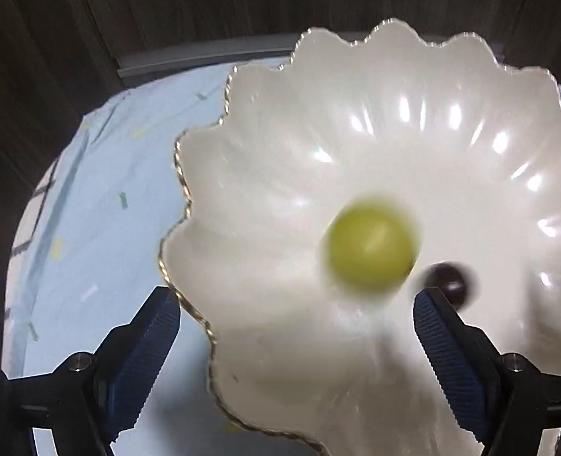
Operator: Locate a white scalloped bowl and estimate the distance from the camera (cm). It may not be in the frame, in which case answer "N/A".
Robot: [460, 165], 22.5 cm
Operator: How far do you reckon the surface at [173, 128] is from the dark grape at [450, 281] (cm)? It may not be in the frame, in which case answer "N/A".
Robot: roughly 23.2 cm
